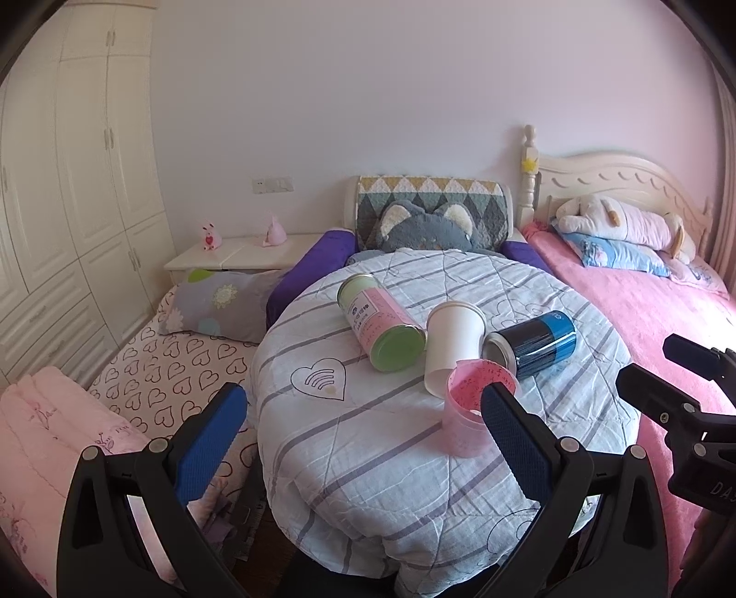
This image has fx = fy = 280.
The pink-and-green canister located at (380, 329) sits 29 cm from the camera.
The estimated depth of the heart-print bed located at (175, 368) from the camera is 92 cm.
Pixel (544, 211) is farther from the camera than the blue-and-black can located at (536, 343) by 88 cm.
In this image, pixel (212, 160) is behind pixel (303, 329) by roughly 98 cm.
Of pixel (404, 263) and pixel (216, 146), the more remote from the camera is pixel (216, 146).
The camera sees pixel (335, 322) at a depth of 40 cm.
